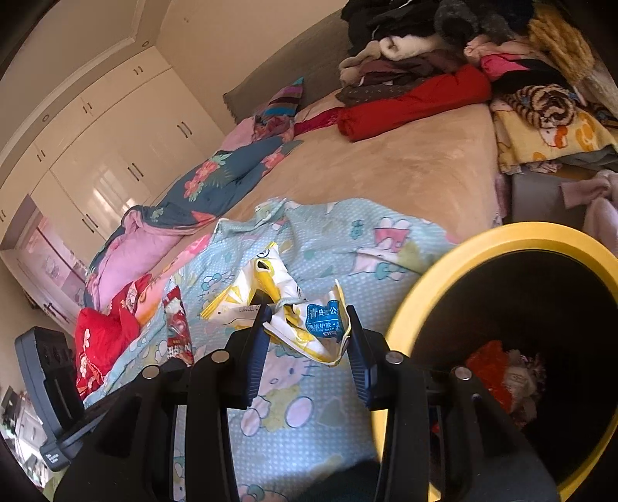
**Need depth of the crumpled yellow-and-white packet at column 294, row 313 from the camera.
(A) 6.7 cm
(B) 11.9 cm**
B

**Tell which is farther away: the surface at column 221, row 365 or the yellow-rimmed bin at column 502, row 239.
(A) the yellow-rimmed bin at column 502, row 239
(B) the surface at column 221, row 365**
A

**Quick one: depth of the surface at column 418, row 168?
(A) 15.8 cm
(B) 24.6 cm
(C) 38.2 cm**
C

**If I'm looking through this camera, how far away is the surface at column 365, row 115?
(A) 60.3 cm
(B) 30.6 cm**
A

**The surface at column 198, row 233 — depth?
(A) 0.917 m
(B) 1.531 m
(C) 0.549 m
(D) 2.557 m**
A

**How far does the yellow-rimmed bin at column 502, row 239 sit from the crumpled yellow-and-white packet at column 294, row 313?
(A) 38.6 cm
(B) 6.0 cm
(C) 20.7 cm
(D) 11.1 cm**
C

